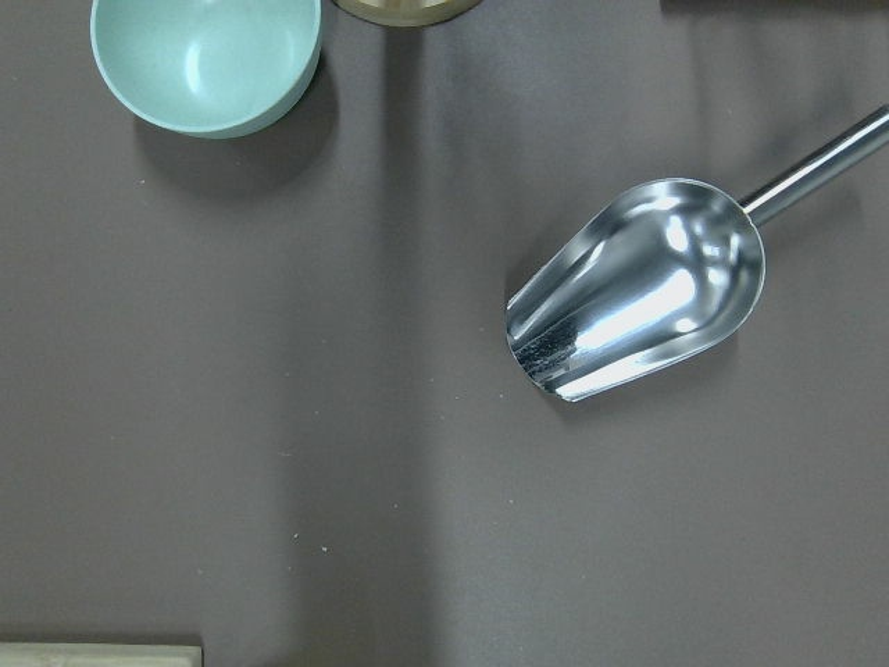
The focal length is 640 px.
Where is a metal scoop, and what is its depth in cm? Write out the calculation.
Pixel: (661, 274)
Opposite edges: (679, 179), (740, 325)
Size in the image = √((740 - 679)² + (325 - 179)²) = 158 px
Actual size ≈ 8.9 cm
Distance from the camera = focal length × actual size / size in the image = 640 × 8.9 / 158 = 36.1 cm
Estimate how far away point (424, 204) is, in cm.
40.7
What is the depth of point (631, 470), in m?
0.387
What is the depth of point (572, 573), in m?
0.384
